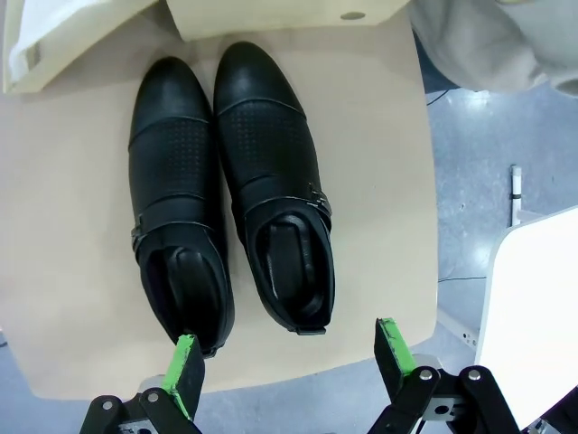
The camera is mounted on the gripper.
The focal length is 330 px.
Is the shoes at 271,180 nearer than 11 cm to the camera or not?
no
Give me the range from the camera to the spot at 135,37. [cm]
around 27.6 cm
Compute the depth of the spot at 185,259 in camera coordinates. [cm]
around 25.6 cm
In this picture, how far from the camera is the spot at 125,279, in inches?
around 12.8 in
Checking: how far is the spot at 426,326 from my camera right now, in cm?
around 40.2 cm
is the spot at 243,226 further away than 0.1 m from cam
yes
